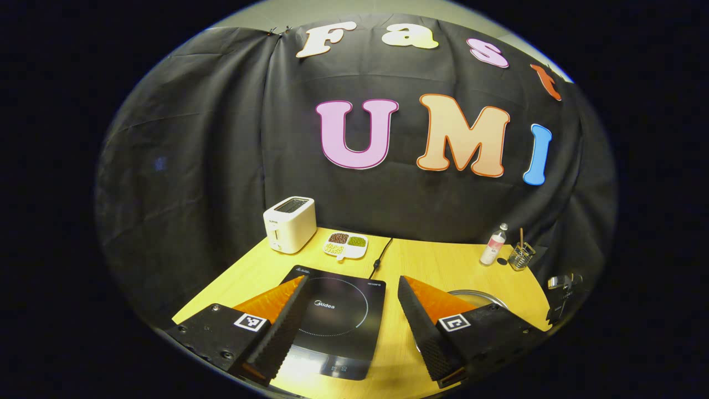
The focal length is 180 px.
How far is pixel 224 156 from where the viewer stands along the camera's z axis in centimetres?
55.5

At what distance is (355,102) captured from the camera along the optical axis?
523 millimetres

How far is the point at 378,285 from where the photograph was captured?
1.288ft

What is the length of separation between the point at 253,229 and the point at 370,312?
675 millimetres

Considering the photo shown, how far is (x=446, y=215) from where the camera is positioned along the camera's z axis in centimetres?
60.0

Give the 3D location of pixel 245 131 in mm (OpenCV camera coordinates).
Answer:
(-467, -349, 589)

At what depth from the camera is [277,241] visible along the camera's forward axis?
0.526 m

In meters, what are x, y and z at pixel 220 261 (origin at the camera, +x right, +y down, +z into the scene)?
(-0.616, 0.300, 0.591)

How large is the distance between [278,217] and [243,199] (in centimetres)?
30.7

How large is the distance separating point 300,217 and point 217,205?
39.4 centimetres

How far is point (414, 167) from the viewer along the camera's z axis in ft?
1.857

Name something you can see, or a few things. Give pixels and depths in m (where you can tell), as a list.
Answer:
- cooktop (333, 316): 0.296 m
- small bottle (493, 246): 0.447 m
- wire holder (520, 256)
- white toaster (289, 224): 0.515 m
- black cord (378, 261)

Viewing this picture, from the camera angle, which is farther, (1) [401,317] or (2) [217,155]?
(2) [217,155]

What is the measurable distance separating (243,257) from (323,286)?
32.5 centimetres

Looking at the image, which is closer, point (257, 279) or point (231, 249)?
point (257, 279)

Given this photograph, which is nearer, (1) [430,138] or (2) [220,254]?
(1) [430,138]

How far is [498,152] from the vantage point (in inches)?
17.25

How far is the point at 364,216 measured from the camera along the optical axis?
2.254 feet
